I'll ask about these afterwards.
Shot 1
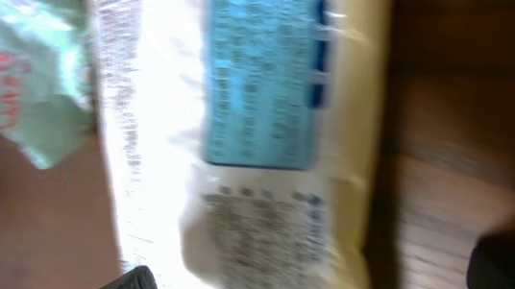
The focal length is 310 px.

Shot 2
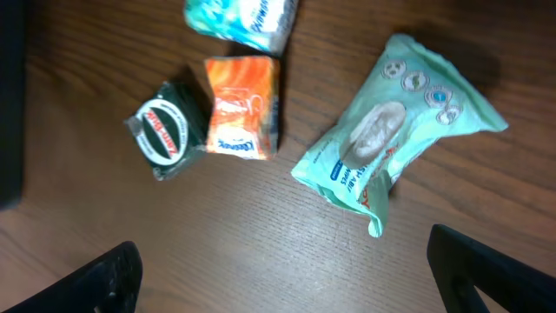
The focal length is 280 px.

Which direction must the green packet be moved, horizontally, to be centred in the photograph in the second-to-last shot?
right
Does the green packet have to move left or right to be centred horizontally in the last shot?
right
